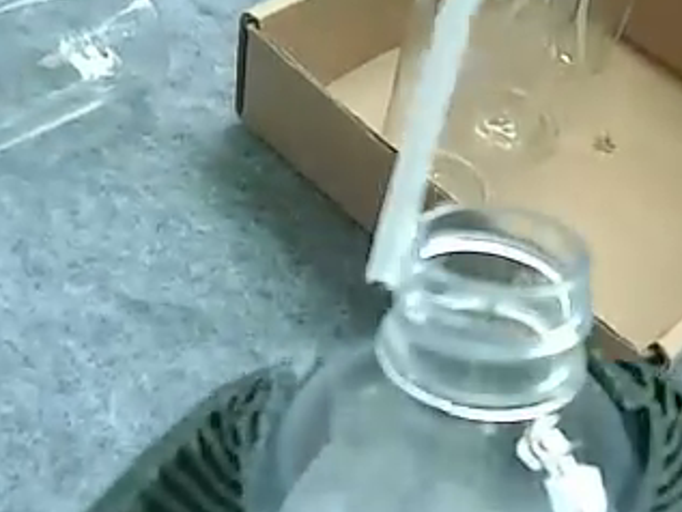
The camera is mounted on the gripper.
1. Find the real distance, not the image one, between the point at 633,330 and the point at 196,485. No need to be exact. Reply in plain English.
20 cm
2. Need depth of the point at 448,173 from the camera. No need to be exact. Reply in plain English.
Maybe 30 cm.
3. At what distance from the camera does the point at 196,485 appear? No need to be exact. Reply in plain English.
10 cm or so.
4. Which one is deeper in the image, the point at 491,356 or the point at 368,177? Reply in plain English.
I'd go with the point at 368,177.
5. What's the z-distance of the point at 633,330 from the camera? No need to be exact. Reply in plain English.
Depth: 27 cm.
